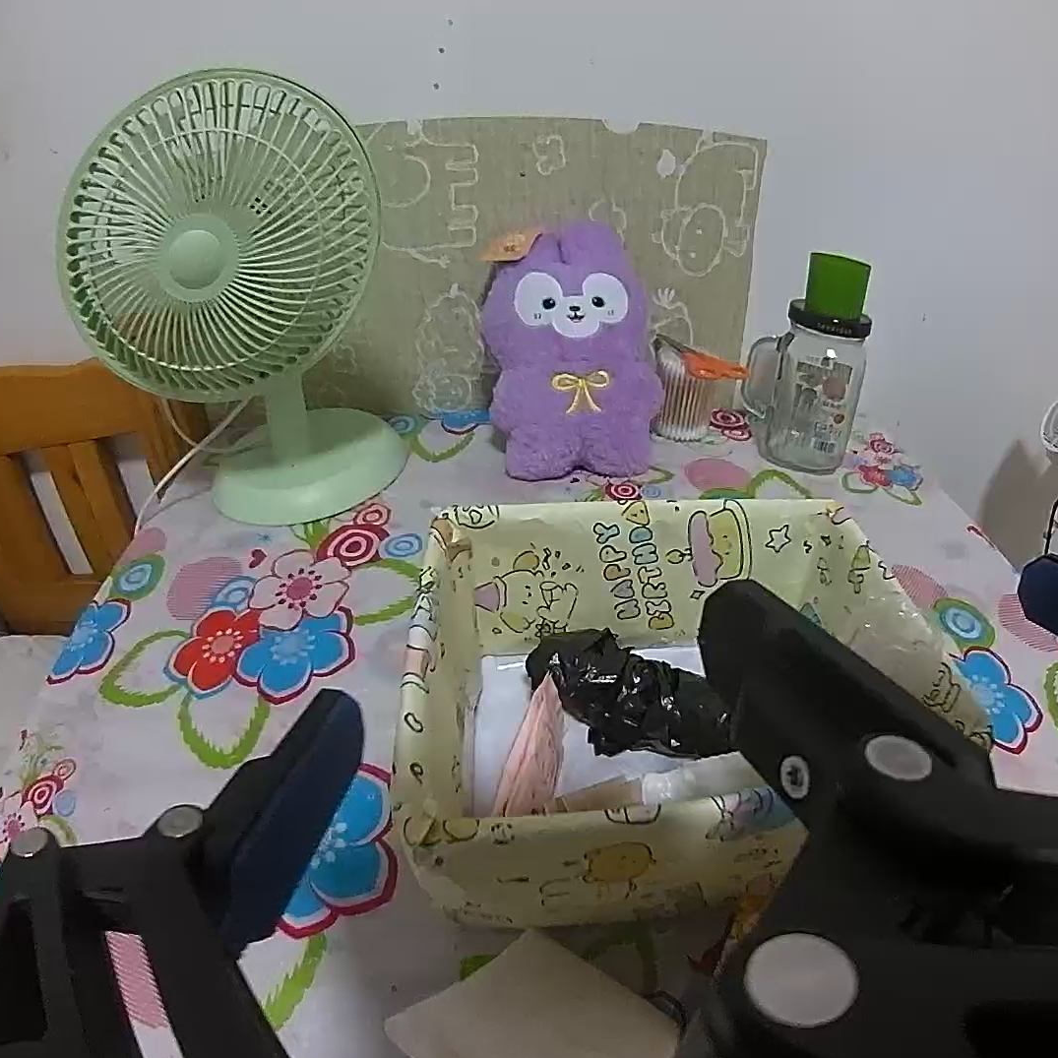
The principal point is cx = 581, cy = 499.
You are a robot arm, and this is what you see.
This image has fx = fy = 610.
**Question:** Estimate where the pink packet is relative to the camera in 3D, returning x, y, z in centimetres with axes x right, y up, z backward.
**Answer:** (-2.3, -8.7, -22.3)

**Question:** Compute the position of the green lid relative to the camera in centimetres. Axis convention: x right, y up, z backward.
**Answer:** (19.7, 19.4, -42.7)

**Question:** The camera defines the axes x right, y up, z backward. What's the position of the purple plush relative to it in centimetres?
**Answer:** (-1.5, 13.3, -44.8)

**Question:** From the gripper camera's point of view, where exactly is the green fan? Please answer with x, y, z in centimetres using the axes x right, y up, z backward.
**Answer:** (-21.2, 12.9, -28.4)

